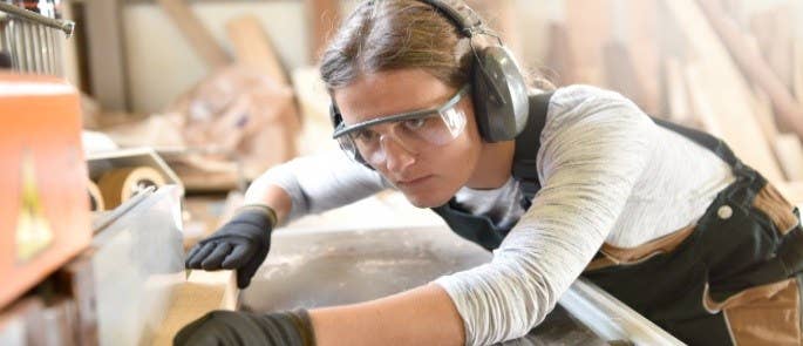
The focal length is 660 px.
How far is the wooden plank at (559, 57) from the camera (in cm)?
405.1
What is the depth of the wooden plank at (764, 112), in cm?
363.1
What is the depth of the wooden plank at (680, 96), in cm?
380.3
